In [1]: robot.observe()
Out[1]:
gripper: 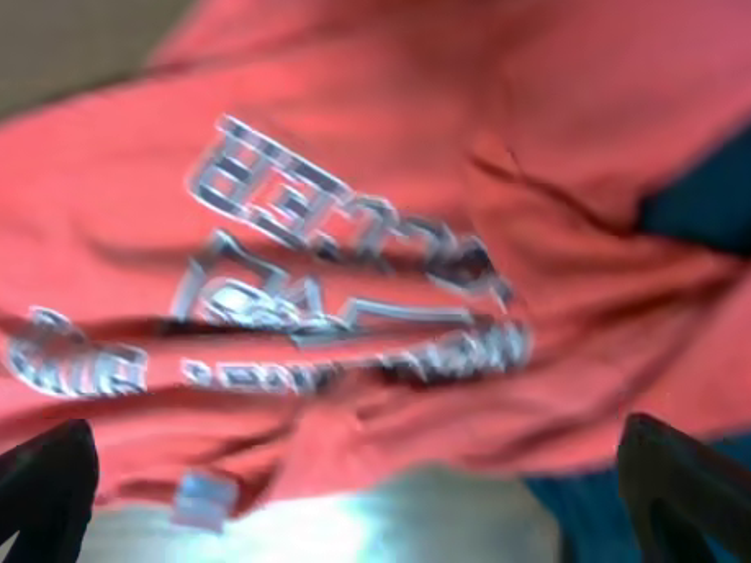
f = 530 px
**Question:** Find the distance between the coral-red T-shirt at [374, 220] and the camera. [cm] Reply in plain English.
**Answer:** Roughly 28.4 centimetres.

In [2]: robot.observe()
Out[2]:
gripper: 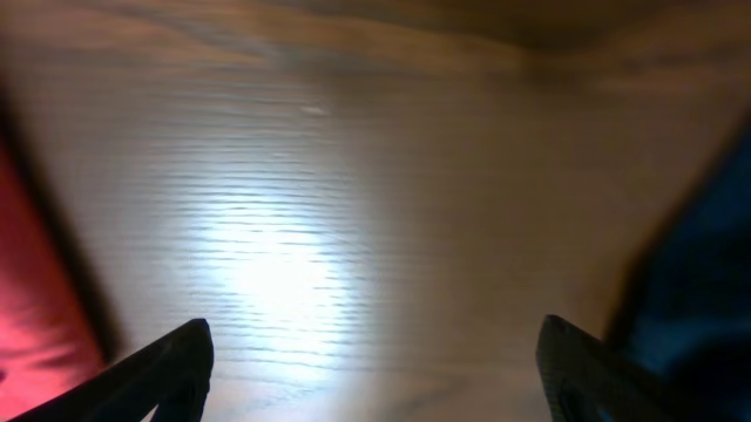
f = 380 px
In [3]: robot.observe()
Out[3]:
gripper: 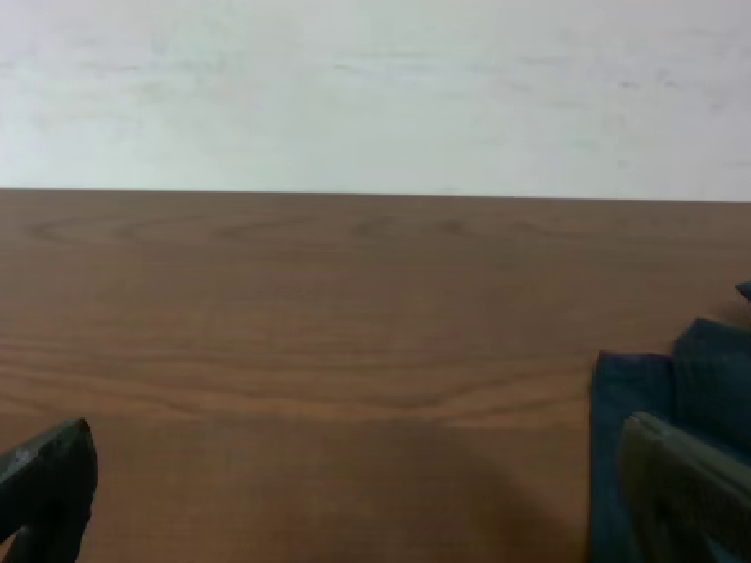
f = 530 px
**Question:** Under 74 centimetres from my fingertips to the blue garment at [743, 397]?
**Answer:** yes

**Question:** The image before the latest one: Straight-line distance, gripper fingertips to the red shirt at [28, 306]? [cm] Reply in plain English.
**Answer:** My estimate: 18.0 centimetres.

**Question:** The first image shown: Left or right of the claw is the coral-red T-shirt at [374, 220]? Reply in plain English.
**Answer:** Pretty sure it's right.

